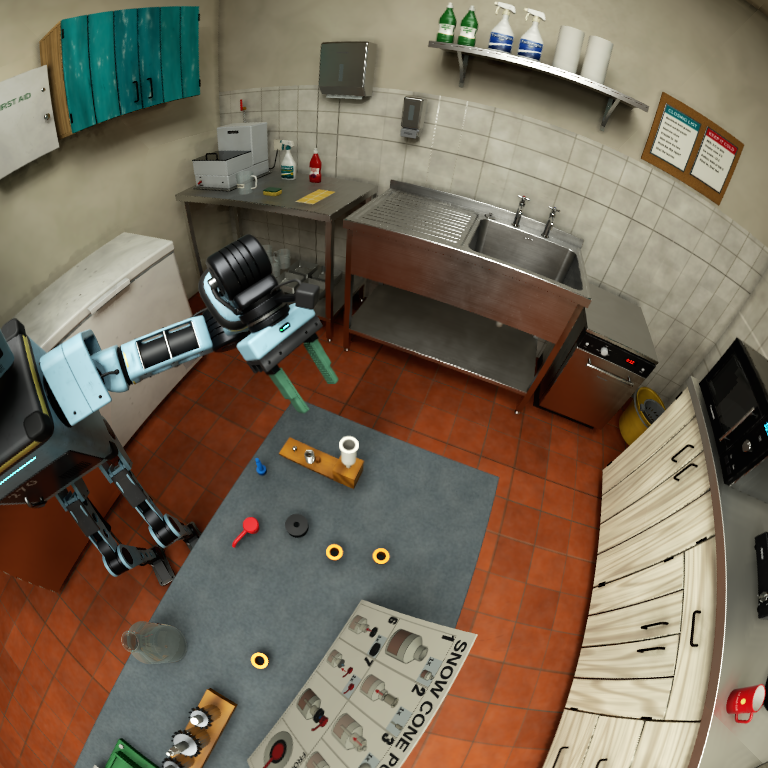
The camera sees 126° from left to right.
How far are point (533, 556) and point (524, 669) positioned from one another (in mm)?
565

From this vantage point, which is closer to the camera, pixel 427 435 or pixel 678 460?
pixel 678 460

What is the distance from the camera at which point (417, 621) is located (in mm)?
429

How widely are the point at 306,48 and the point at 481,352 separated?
2.21 metres

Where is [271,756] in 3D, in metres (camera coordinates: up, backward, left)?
(-0.617, -0.314, 0.186)

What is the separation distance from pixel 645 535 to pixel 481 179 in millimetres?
1956

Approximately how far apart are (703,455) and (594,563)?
85.6cm

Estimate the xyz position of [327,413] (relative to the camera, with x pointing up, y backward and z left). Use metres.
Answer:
(-0.073, -0.854, 0.140)

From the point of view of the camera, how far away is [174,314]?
1.64 meters

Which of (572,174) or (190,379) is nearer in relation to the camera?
(572,174)

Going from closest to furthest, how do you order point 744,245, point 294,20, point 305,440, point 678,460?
point 305,440, point 678,460, point 744,245, point 294,20

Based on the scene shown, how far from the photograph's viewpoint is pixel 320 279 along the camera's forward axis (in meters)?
2.29

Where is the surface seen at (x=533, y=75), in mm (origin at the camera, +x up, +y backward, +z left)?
(1539, -1135, -746)

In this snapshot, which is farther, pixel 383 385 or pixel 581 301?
pixel 383 385

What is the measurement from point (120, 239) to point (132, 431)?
3.573 feet

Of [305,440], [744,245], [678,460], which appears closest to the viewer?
[305,440]

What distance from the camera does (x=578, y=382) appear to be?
1.70m

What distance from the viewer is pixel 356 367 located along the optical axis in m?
2.13

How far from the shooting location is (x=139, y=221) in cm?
168.9

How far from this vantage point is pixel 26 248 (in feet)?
3.30

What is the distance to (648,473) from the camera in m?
1.22

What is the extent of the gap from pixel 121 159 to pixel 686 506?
323.0cm

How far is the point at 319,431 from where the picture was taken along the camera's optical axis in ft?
2.68
